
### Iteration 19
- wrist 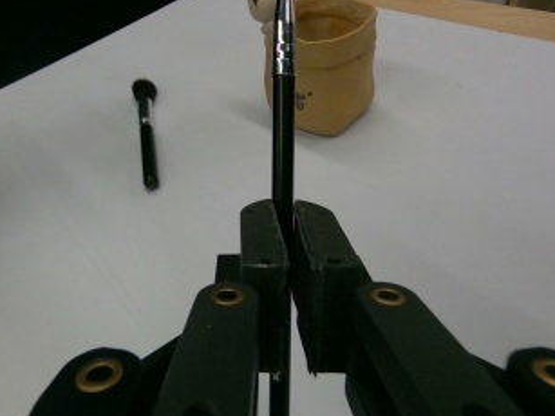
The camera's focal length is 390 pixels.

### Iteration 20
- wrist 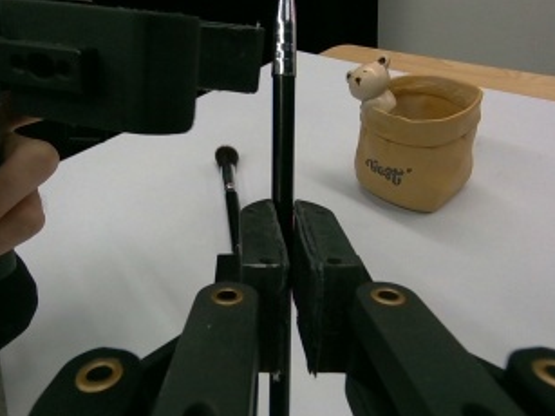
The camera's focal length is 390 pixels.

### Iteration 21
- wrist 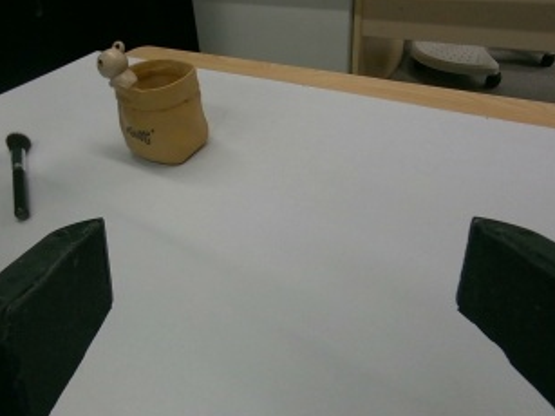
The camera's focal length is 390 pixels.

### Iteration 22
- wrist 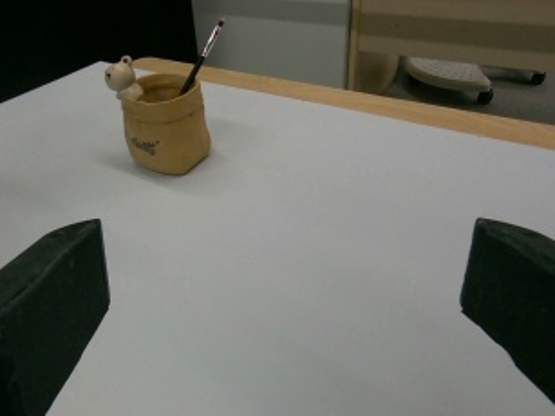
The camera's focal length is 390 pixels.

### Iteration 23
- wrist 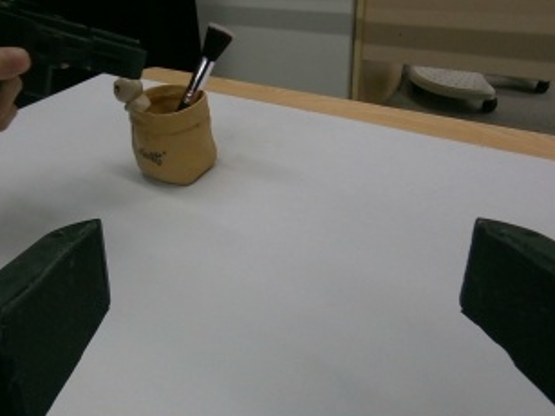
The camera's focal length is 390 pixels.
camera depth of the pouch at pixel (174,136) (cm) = 35.3
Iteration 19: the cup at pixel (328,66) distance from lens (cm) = 26.0
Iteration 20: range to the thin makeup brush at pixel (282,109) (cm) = 8.5
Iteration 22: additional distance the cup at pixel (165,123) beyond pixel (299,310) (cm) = 9.3
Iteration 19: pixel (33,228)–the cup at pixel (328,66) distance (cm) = 24.1
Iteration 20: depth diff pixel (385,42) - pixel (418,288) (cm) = 137.4
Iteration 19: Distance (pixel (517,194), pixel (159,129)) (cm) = 27.4
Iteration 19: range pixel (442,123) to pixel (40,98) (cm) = 40.5
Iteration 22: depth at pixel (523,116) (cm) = 167.6
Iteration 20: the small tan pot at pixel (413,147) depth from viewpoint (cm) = 26.7
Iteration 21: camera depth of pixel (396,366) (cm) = 20.8
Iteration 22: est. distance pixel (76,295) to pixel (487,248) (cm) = 8.4
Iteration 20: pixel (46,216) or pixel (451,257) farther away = pixel (46,216)
